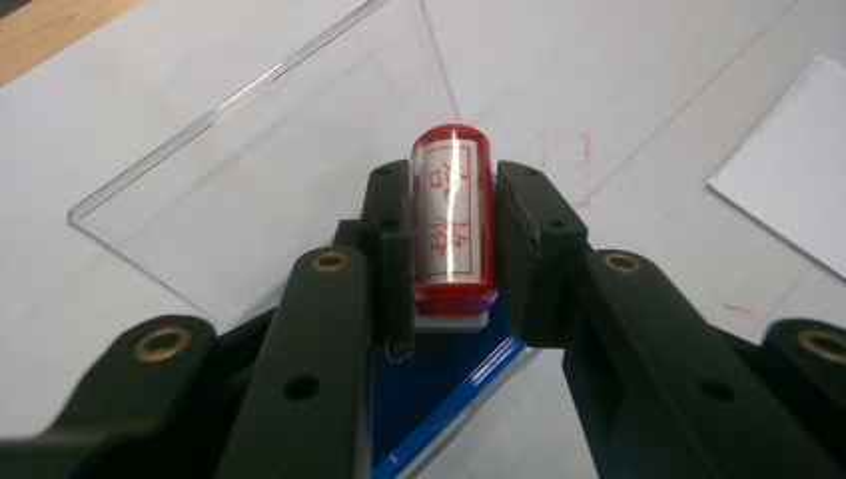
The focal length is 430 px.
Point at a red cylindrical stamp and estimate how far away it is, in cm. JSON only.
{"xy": [453, 254], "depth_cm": 10.3}
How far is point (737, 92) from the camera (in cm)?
23.1
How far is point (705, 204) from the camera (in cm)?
21.0
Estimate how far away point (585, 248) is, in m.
0.084
